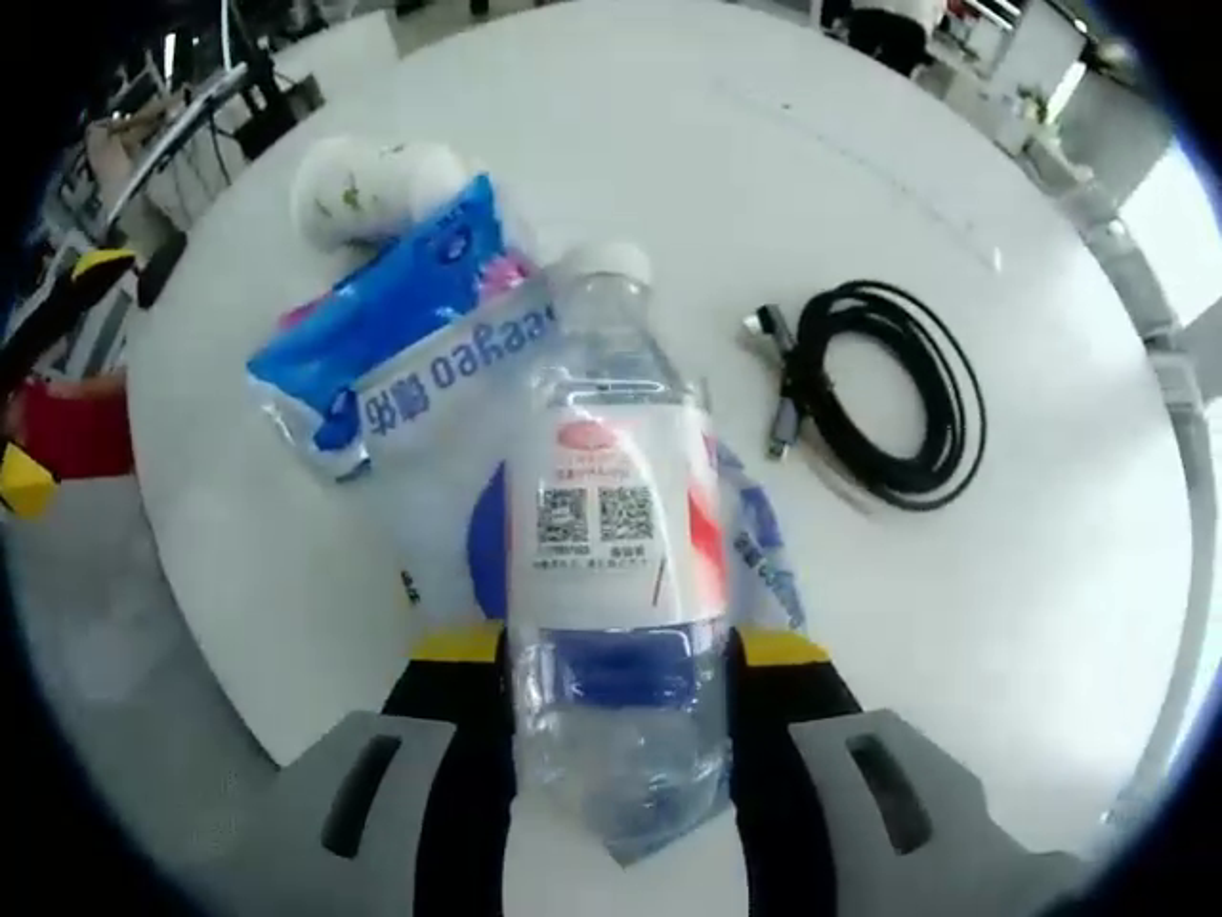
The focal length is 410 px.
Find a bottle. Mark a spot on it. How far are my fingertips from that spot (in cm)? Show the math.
Where the fingertips would meet: at (653, 616), depth ≈ 12.8 cm
Bottle: at (617, 564), depth ≈ 8.7 cm
Ahead = object depth - fingertip depth = 8.7 - 12.8 = -4.1 cm
Right of the fingertips ≈ -1.2 cm
Down from the fingertips ≈ -3.0 cm
Straight-line distance = √(ahead² + right² + down²) = √((-4.1)² + (-1.2)² + (-3.0)²) = 5.2 cm
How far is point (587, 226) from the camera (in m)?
0.18
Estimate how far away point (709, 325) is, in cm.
17.0
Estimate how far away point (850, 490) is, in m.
0.15
